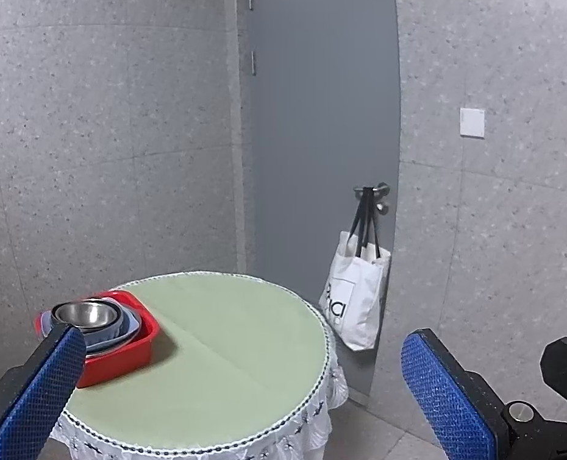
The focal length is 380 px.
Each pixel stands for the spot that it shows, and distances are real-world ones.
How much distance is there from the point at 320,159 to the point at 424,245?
0.50 metres

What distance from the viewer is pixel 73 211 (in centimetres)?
121.6

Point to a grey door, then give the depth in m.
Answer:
[320, 136], 1.364 m

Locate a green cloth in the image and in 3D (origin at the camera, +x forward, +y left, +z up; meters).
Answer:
(235, 356), at (0.525, 0.067, -0.184)

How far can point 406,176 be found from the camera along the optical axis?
116.3cm

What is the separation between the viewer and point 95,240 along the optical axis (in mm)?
1317

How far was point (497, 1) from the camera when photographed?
76.4 cm

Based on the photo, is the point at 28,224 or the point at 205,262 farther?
the point at 205,262

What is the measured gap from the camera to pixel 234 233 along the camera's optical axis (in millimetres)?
1896

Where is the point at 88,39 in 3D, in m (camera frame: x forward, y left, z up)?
(1.066, 0.670, 0.660)

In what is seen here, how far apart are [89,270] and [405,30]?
4.591 ft

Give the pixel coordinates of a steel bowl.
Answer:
[86, 313]

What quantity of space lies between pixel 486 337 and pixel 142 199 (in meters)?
1.38

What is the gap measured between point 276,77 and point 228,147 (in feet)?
1.47

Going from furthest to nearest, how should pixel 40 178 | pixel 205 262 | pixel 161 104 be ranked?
pixel 205 262 > pixel 161 104 > pixel 40 178

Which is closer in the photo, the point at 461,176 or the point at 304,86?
the point at 461,176

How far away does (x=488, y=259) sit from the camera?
105.1 cm

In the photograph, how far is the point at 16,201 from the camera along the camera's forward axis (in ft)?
3.39

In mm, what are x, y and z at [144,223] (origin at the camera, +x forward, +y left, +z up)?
(1478, 565, 23)

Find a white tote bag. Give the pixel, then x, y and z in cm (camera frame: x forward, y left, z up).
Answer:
(353, 301), at (133.7, -25.6, -25.8)

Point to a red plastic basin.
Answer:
(125, 359)

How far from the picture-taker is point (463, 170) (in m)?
1.03
